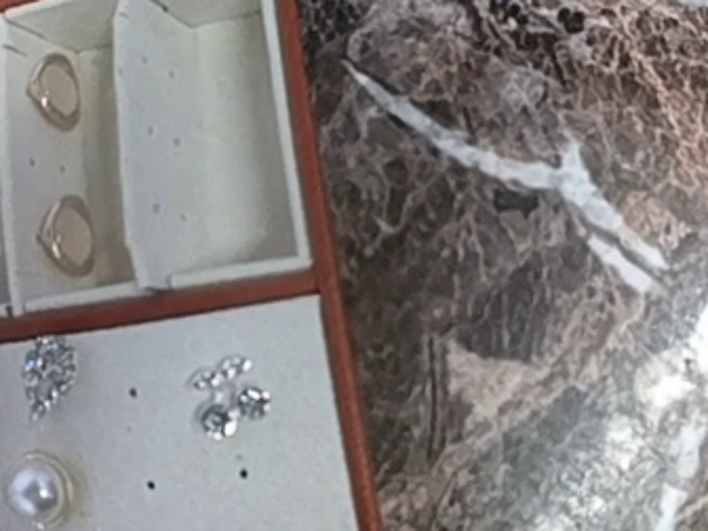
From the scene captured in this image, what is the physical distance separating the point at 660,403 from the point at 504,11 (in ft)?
0.267

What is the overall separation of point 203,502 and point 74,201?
55 millimetres

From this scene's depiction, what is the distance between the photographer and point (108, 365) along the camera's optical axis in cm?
10.4

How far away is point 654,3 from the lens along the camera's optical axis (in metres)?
0.135

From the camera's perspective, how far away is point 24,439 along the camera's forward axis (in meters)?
0.102

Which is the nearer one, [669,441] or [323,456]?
[323,456]

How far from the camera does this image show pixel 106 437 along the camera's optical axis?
10.2 centimetres

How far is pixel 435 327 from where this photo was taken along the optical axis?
0.128 m

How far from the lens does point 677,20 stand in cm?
13.5

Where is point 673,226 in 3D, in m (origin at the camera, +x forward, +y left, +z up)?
(0.129, -0.061, 0.007)

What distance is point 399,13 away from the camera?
13.5 centimetres

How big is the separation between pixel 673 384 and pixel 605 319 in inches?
0.73

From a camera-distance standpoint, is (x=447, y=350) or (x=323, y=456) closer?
(x=323, y=456)

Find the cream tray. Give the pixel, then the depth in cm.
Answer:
(329, 338), 10.4 cm

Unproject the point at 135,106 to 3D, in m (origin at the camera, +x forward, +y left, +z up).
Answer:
(0.110, 0.035, 0.025)

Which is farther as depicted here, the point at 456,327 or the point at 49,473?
the point at 456,327

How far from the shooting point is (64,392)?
0.103 metres
